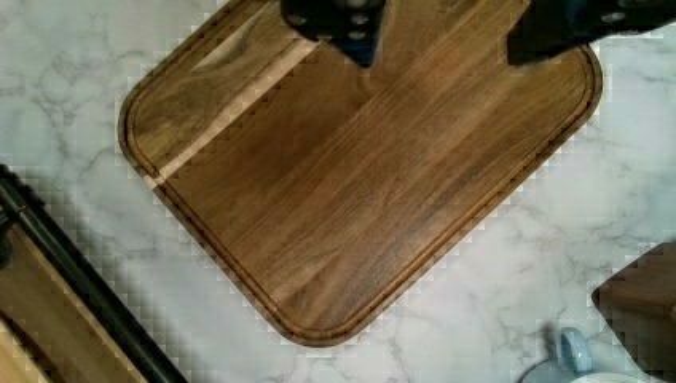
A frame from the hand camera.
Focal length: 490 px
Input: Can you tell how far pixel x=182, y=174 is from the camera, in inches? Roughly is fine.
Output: About 18 inches.
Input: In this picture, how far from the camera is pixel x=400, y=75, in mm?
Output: About 464 millimetres.
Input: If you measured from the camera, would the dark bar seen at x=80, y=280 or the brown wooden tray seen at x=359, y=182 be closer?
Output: The dark bar.
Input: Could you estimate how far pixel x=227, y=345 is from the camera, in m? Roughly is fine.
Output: About 0.45 metres.
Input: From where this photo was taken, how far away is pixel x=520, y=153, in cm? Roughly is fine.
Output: About 46 centimetres.
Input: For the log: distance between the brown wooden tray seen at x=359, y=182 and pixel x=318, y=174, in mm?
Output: About 39 millimetres.
